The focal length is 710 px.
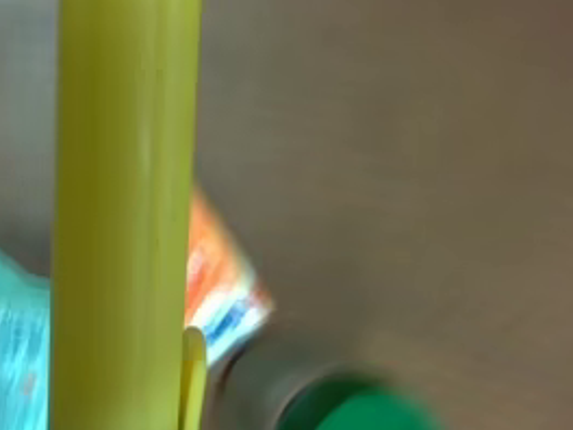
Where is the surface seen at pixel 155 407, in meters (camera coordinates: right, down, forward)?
(-0.013, 0.019, 0.069)

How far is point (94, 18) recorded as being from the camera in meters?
0.066

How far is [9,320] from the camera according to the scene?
10.88 inches

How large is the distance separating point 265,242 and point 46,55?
134mm

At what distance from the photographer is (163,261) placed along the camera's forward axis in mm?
69

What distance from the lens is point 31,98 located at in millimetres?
289

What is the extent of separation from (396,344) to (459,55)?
14.8 centimetres

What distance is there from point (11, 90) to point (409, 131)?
19.4 centimetres

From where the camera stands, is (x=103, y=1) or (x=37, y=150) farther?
(x=37, y=150)

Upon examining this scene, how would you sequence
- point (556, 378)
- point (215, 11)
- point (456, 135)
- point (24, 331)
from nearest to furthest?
point (24, 331) → point (215, 11) → point (456, 135) → point (556, 378)

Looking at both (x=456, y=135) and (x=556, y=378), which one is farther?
(x=556, y=378)

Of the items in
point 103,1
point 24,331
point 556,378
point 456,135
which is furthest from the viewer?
point 556,378

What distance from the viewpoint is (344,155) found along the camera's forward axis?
359 mm

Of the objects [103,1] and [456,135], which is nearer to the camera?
[103,1]

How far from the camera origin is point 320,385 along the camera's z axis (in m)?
0.294

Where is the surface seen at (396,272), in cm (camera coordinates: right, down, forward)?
(5.3, 3.0, 38.1)

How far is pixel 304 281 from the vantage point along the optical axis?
0.358m

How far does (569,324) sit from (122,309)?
16.12 inches

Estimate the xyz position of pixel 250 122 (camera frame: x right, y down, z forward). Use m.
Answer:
(-0.018, -0.043, 0.335)

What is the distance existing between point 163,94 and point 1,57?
245 mm

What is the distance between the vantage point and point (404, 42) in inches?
14.38

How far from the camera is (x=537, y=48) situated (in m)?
0.399

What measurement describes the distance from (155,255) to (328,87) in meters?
0.291
